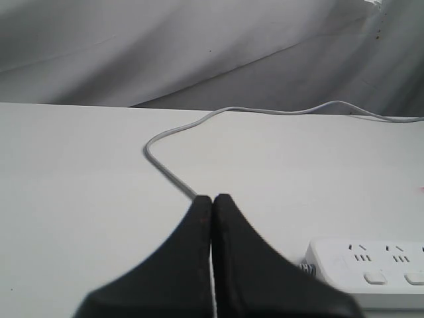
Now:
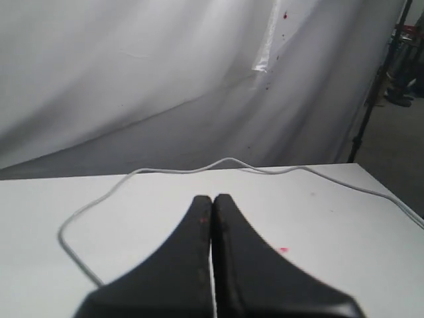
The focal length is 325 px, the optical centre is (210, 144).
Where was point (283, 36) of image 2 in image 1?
out of view
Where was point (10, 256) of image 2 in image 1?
[92, 161]
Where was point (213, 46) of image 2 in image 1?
out of view
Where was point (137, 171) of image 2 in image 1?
[227, 109]
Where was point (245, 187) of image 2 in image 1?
[361, 130]
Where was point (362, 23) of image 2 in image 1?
out of view
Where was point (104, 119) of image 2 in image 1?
[190, 66]
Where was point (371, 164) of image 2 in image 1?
out of view
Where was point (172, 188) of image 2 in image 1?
[269, 124]
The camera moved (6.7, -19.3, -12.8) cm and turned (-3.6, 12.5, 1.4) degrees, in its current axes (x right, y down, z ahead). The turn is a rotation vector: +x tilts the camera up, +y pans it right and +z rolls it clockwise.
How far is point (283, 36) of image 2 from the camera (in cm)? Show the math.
In image 1: out of view, so can't triangulate
Estimated depth ≈ 108.8 cm
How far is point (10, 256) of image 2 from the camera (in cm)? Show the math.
In image 1: (92, 161)
Lens distortion: small
Without the rotation = (92, 161) rotated by (3.6, -12.5, -1.4) degrees = (4, 145)
Parallax in y = 145 − 256 = -111 px
Pixels from centre = 145 − 144 = 1 px
Depth = (focal length × move down − pixels from centre × move ahead) ÷ parallax = (325 × (-19.3) − 1 × (-12.8)) ÷ (-111) = (-6272.5 − (-12.8)) ÷ (-111) = -6259.7 ÷ (-111) = 56.4 cm
